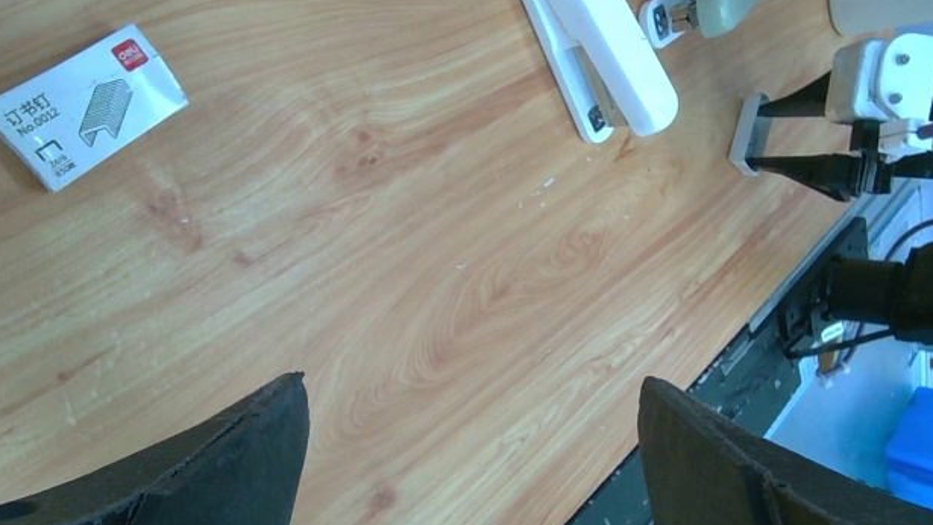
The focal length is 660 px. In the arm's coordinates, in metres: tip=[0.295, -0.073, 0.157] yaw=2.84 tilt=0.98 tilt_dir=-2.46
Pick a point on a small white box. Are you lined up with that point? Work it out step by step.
Small white box: pixel (93, 103)
Spot straight below the gripper: (231, 314)
Error right in the image: about -0.049 m
Error up in the image: about 0.075 m
Image right, in the arm's axes = (cos(yaw), sin(yaw)) = (cos(2.84), sin(2.84)) = (-0.955, 0.297)
Image up, in the arm's axes = (-sin(yaw), cos(yaw)) = (-0.297, -0.955)
Move = error right * image right + error up * image up = -0.049 * (-0.955, 0.297) + 0.075 * (-0.297, -0.955) = (0.025, -0.086) m
Target = tip + move = (0.295, -0.073) + (0.025, -0.086) = (0.320, -0.159) m
Length of the move = sqrt(0.025^2 + (-0.086)^2) = 0.090 m
Lined up (within 0.02 m)? 0.090 >= 0.02, so no
